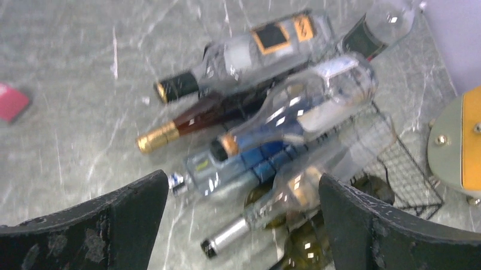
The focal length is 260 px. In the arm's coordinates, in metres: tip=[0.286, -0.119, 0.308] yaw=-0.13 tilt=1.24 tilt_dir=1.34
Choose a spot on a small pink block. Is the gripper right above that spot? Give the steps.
Small pink block: at (15, 101)
Going straight down, the gripper lands at: (196, 214)
Gap right in the picture ≈ -0.272 m
Gap up in the picture ≈ 0.144 m
Picture right, in the arm's axes = (cos(yaw), sin(yaw)) = (cos(-0.13), sin(-0.13)) = (0.992, -0.130)
Picture up, in the arm's axes = (-sin(yaw), cos(yaw)) = (0.130, 0.992)
Move = gap right × picture right + gap up × picture up = -0.272 × (0.992, -0.130) + 0.144 × (0.130, 0.992) = (-0.251, 0.178) m
New position = tip + move = (0.286, -0.119) + (-0.251, 0.178) = (0.035, 0.059) m
Distance to move = √((-0.251)² + 0.178²) = 0.308 m
Lined up (within 0.02 m)? 0.308 ≥ 0.02, so no
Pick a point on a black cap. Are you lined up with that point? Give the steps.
Black cap: at (173, 88)
Going straight down, the gripper lands at: (196, 214)
Gap right in the picture ≈ -0.052 m
Gap up in the picture ≈ 0.126 m
Picture right, in the arm's axes = (cos(yaw), sin(yaw)) = (cos(-0.13), sin(-0.13)) = (0.992, -0.130)
Picture up, in the arm's axes = (-sin(yaw), cos(yaw)) = (0.130, 0.992)
Move = gap right × picture right + gap up × picture up = -0.052 × (0.992, -0.130) + 0.126 × (0.130, 0.992) = (-0.035, 0.132) m
New position = tip + move = (0.286, -0.119) + (-0.035, 0.132) = (0.251, 0.013) m
Distance to move = √((-0.035)² + 0.132²) = 0.137 m
Lined up (within 0.02 m)? 0.137 ≥ 0.02, so no
